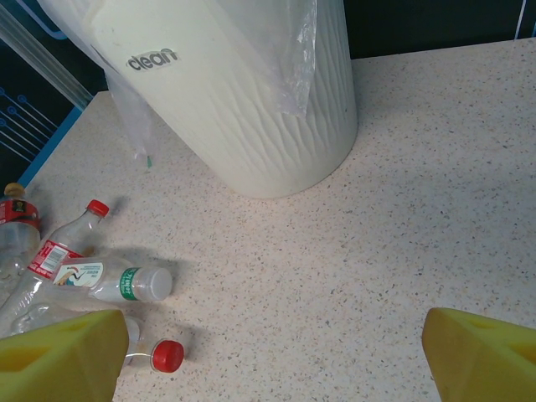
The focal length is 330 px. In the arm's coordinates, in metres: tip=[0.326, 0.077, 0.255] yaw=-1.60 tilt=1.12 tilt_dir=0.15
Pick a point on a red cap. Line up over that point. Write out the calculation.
Red cap: at (168, 355)
Spot straight below the gripper: below the picture
Error right in the picture ≈ -0.185 m
Error up in the picture ≈ 0.044 m
Picture right, in the arm's axes = (cos(yaw), sin(yaw)) = (cos(-1.60), sin(-1.60)) = (-0.029, -1.000)
Picture up, in the arm's axes = (-sin(yaw), cos(yaw)) = (1.000, -0.029)
Move = error right × picture right + error up × picture up = -0.185 × (-0.029, -1.000) + 0.044 × (1.000, -0.029) = (0.049, 0.184) m
Target = tip + move = (0.326, 0.077) + (0.049, 0.184) = (0.375, 0.261) m
Distance to move = √(0.049² + 0.184²) = 0.190 m
Lined up already (within 0.02 m)? 0.190 ≥ 0.02, so no
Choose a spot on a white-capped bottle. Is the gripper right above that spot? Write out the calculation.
White-capped bottle: at (110, 280)
Spot straight below the gripper: below the picture
Error right in the picture ≈ -0.277 m
Error up in the picture ≈ 0.132 m
Picture right, in the arm's axes = (cos(yaw), sin(yaw)) = (cos(-1.60), sin(-1.60)) = (-0.029, -1.000)
Picture up, in the arm's axes = (-sin(yaw), cos(yaw)) = (1.000, -0.029)
Move = error right × picture right + error up × picture up = -0.277 × (-0.029, -1.000) + 0.132 × (1.000, -0.029) = (0.140, 0.273) m
Target = tip + move = (0.326, 0.077) + (0.140, 0.273) = (0.466, 0.350) m
Distance to move = √(0.140² + 0.273²) = 0.307 m
Lined up (within 0.02 m)? 0.307 ≥ 0.02, so no
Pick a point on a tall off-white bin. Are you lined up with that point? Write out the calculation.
Tall off-white bin: at (170, 46)
Spot straight below the gripper: below the picture
Error right in the picture ≈ -0.080 m
Error up in the picture ≈ 0.210 m
Picture right, in the arm's axes = (cos(yaw), sin(yaw)) = (cos(-1.60), sin(-1.60)) = (-0.029, -1.000)
Picture up, in the arm's axes = (-sin(yaw), cos(yaw)) = (1.000, -0.029)
Move = error right × picture right + error up × picture up = -0.080 × (-0.029, -1.000) + 0.210 × (1.000, -0.029) = (0.212, 0.074) m
Target = tip + move = (0.326, 0.077) + (0.212, 0.074) = (0.538, 0.151) m
Distance to move = √(0.212² + 0.074²) = 0.225 m
Lined up (within 0.02 m)? 0.225 ≥ 0.02, so no
